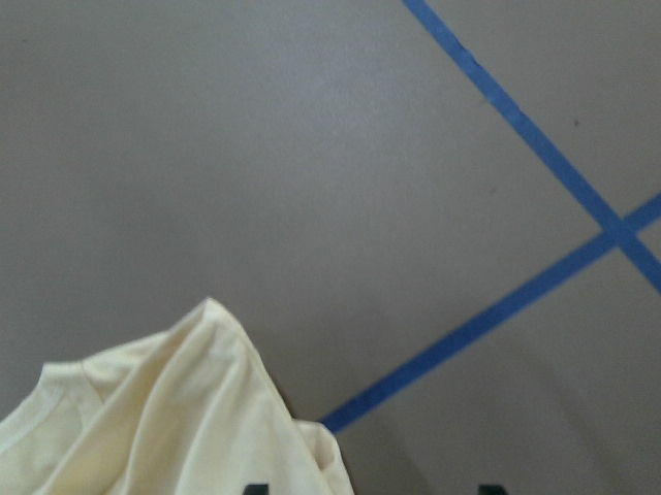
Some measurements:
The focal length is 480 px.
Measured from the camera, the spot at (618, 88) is twenty-five centimetres away.
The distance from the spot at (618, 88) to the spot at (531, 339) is fourteen centimetres.
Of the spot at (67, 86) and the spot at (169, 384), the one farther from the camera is the spot at (67, 86).
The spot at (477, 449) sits twenty-two centimetres from the camera.
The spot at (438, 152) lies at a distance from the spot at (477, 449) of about fifteen centimetres.
